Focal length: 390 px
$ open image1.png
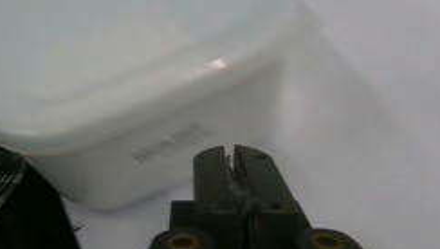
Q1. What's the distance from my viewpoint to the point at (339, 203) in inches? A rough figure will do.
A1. 6

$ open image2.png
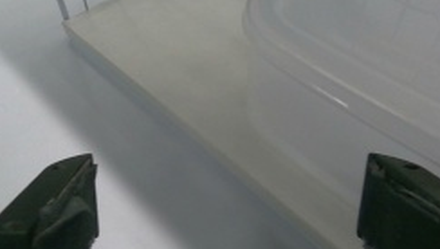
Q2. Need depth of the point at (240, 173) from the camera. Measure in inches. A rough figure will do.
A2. 7

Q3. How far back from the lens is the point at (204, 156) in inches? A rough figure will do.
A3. 8

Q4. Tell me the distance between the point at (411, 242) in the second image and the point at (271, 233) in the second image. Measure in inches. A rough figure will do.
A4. 4

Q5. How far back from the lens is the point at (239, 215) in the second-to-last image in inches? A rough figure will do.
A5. 3

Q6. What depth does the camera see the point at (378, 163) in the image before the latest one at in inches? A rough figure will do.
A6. 7

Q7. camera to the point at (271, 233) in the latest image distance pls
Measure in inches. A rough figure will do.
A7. 7

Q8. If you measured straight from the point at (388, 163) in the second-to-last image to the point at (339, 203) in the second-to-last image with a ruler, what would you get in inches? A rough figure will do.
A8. 1

